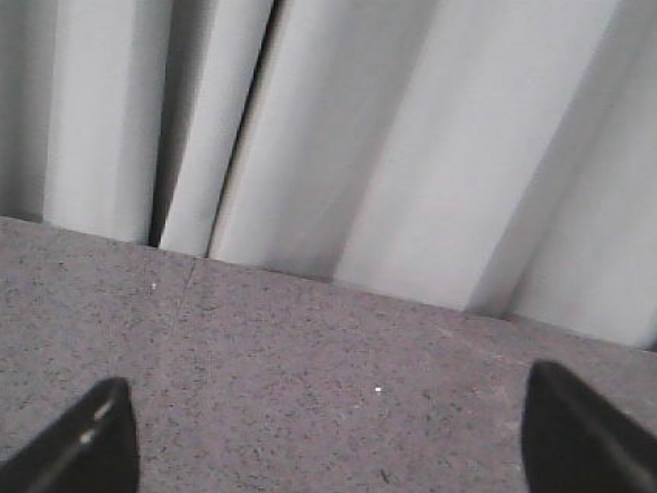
The photo places point (x=410, y=394) at a depth of 58.3 cm.
The photo places point (x=3, y=79) at a depth of 59.5 cm.
The photo places point (x=572, y=248) at a depth of 67.8 cm.
The photo places point (x=617, y=350) at a depth of 68.7 cm.
The photo places point (x=47, y=37) at a depth of 57.6 cm.
